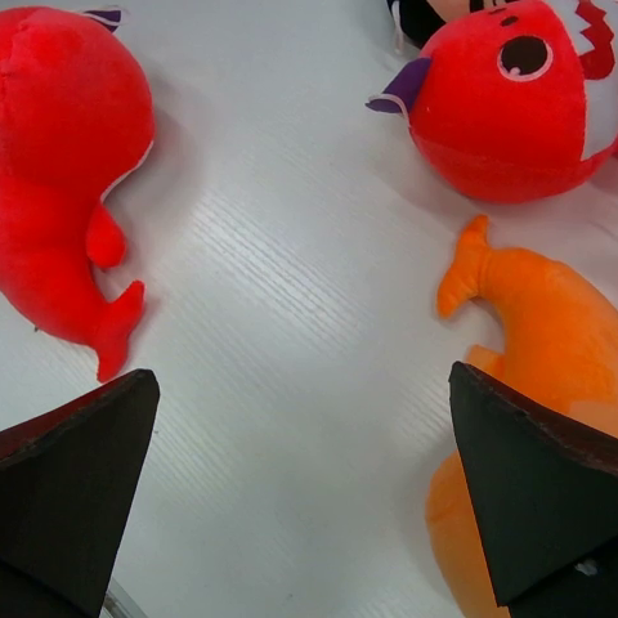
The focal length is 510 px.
Compare the tail fin at (120, 318) and the orange toy at (572, 357): which one is farther from the gripper's fingertips? tail fin
In the photo, does the red toy at (52, 108) need to be moved right or left to come in line with the stationary gripper? right
Using the tail fin at (120, 318) as the anchor, which vertical direction in the image is the red toy at (52, 108)? Answer up or down. up
